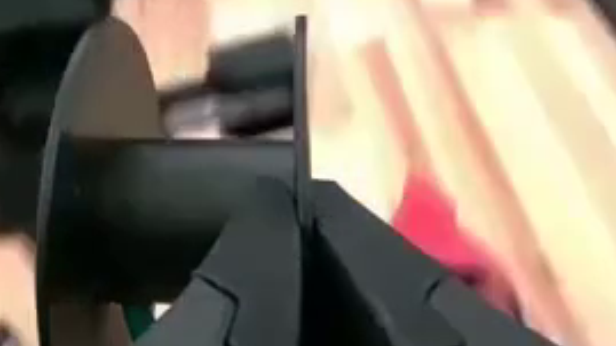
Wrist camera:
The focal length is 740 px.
Estimate the distance between the camera and the point at (182, 92).
26.6 cm
Say the depth of the point at (541, 321).
45.8 cm
is the point at (385, 230) closer than 4 cm to the camera
(yes/no)
no
